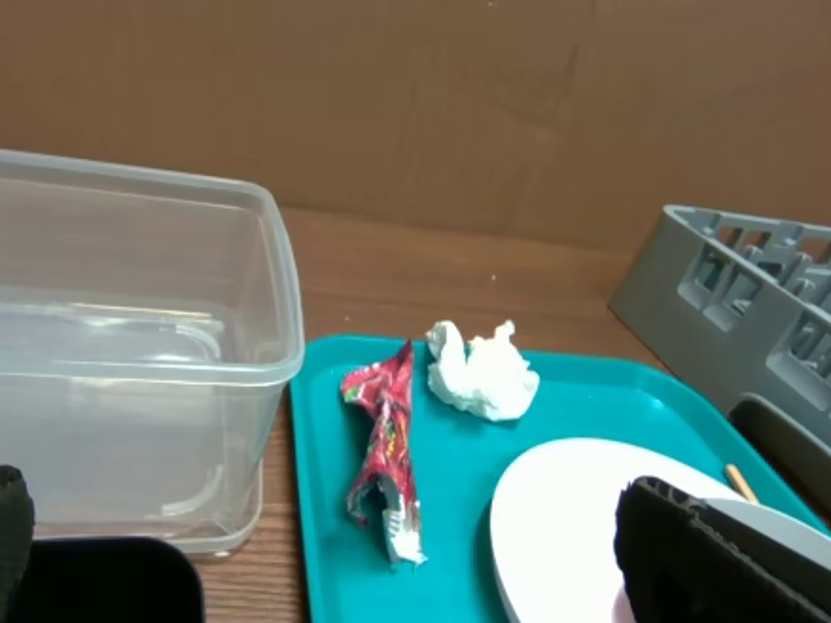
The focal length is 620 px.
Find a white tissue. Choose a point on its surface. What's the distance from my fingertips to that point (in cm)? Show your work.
Where the fingertips would meet: pixel (320, 501), depth ~ 9.5 cm
White tissue: pixel (487, 385), depth ~ 37.8 cm
Forward = object depth - fingertip depth = 37.8 - 9.5 = 28.3 cm
Right of the fingertips ~ 9.9 cm
Down from the fingertips ~ 2.9 cm
Distance = sqrt(forward**2 + right**2 + down**2) = sqrt(28.3**2 + 9.9**2 + 2.9**2) = 30.1 cm
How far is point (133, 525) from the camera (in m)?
0.260
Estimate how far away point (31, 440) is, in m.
0.223
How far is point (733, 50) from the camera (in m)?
0.603
